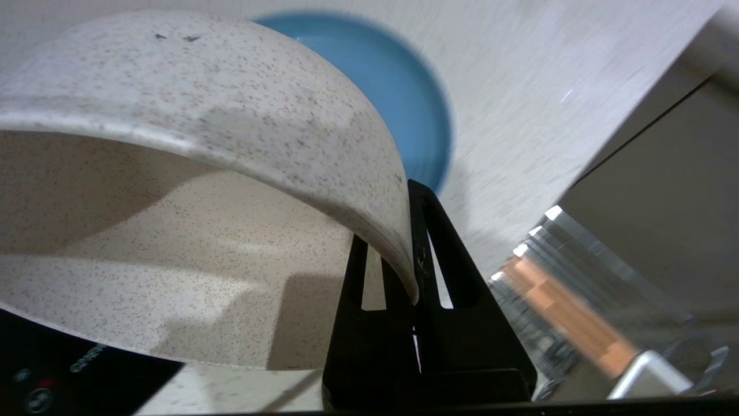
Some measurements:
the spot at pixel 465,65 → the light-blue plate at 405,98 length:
5.2 cm.
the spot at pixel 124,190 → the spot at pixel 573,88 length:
27.6 cm.
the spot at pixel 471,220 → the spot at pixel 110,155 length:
18.3 cm.
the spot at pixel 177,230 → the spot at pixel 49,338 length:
13.8 cm.
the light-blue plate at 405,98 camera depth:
25.9 cm.
